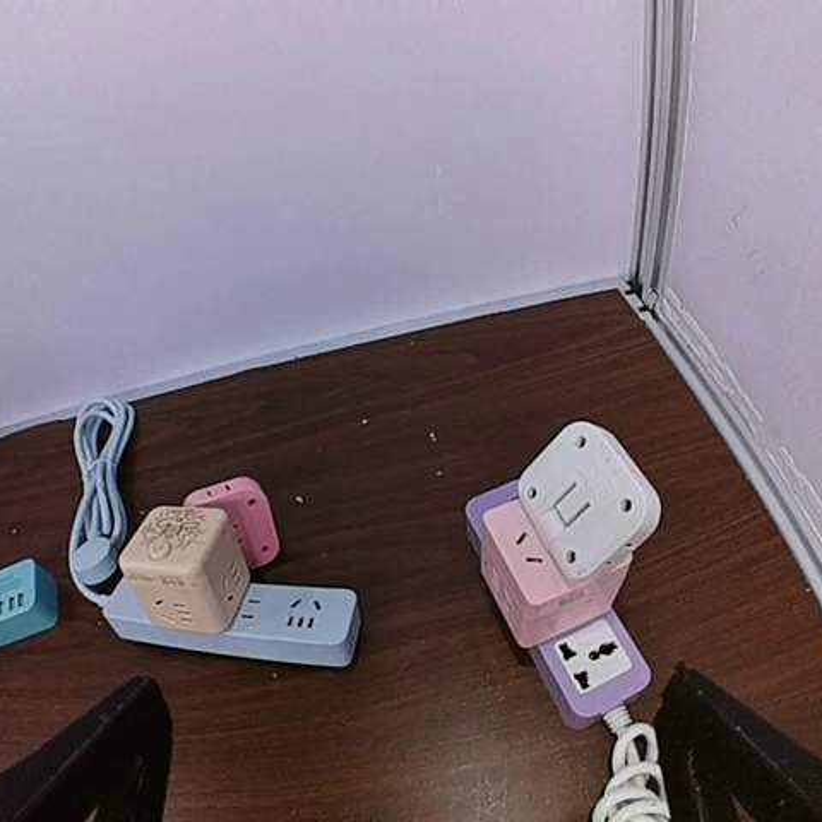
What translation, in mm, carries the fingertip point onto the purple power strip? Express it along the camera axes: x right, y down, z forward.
(87, 92, 188)
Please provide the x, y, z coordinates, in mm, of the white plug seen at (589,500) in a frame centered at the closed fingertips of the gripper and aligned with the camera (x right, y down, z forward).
(81, -13, 158)
